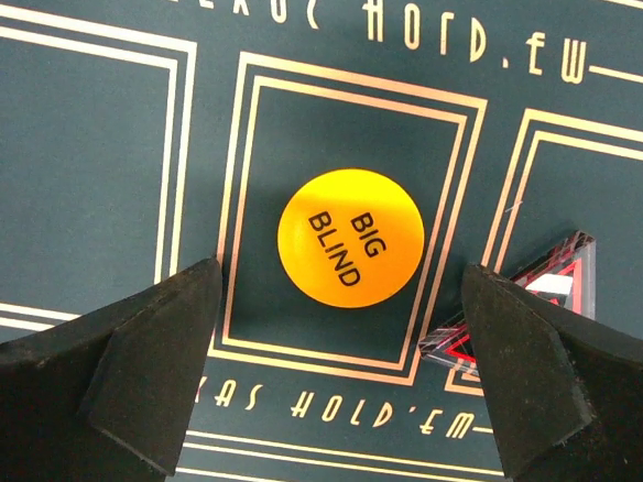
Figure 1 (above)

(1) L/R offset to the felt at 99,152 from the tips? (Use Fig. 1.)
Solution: 7.7 cm to the left.
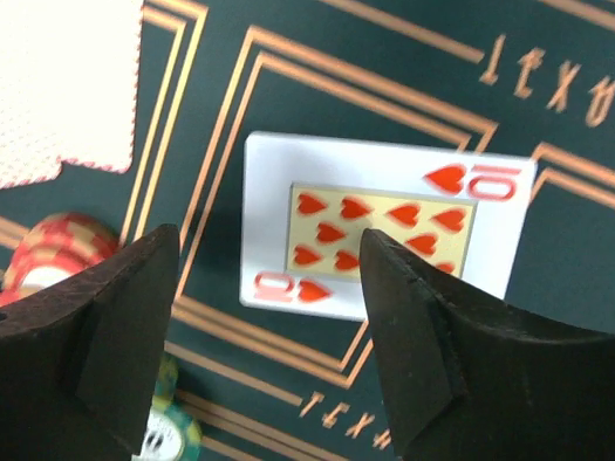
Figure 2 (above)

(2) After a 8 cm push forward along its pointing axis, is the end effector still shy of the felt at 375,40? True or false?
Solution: False.
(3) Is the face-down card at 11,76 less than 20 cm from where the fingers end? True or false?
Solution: True.
